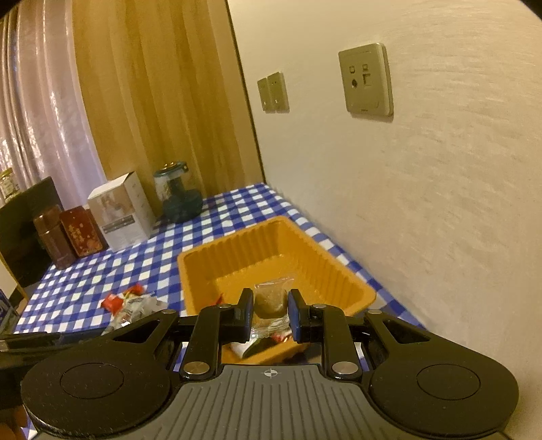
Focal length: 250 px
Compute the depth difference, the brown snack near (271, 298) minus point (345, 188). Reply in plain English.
-26.1 cm.
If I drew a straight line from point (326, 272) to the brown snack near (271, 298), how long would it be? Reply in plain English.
My estimate is 23.5 cm.
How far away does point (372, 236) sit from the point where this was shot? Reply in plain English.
35.8 cm from the camera.
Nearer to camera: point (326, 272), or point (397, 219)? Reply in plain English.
Point (397, 219) is nearer.
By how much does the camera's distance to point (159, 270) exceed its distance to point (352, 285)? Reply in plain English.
It's 22.8 cm farther away.
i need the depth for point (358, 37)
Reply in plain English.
I'd say 21.7 cm.
